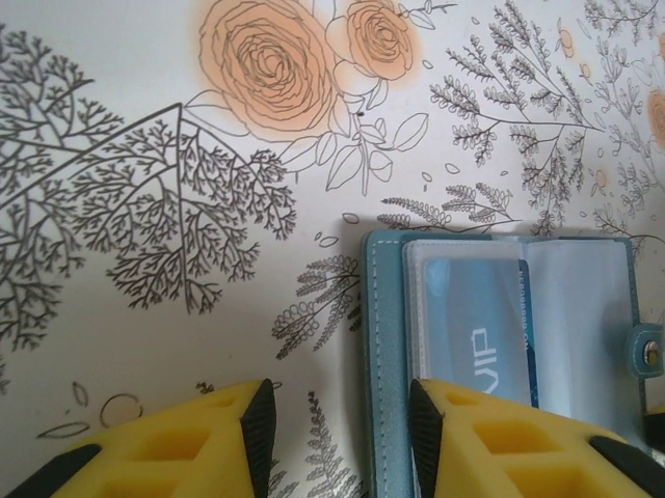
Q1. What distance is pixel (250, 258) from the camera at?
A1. 0.099 metres.

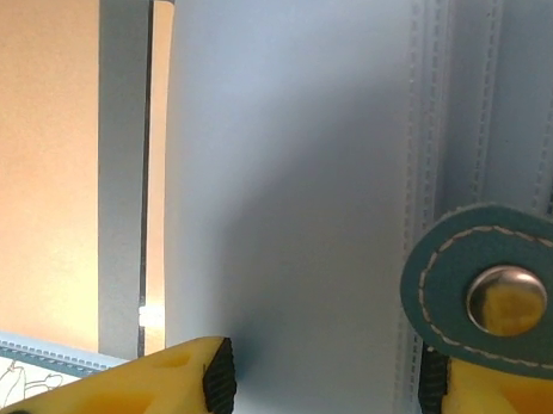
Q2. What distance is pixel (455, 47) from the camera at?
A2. 0.073 metres.

